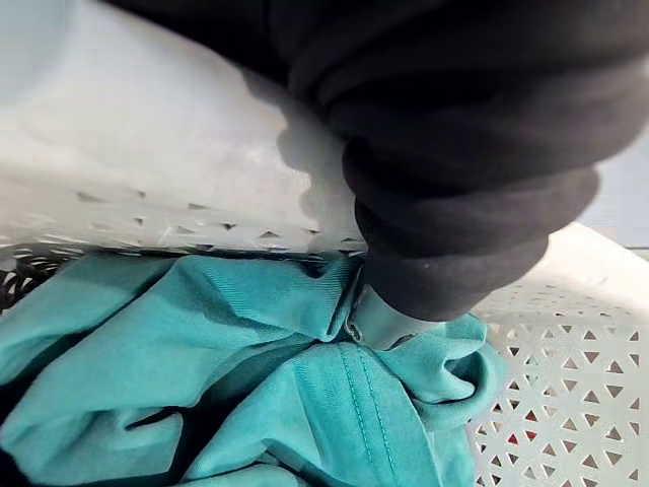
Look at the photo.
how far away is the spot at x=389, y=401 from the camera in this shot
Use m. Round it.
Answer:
0.11
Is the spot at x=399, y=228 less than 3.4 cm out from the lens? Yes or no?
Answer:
no
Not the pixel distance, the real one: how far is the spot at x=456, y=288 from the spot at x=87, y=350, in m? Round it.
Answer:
0.10
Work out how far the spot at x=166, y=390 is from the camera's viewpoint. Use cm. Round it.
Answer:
9
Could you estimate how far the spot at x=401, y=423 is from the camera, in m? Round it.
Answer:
0.11
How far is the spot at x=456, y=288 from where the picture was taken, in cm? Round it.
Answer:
7
